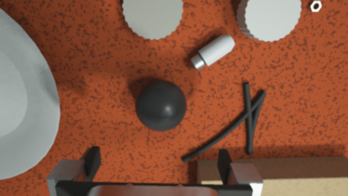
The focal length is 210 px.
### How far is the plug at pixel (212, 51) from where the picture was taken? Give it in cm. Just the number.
22.1

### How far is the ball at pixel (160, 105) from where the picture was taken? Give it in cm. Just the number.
20.3

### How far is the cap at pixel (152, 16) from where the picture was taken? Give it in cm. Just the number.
21.3

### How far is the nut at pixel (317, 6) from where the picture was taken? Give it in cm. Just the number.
22.2

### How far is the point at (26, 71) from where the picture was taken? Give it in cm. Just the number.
23.8

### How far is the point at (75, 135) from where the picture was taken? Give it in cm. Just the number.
27.5

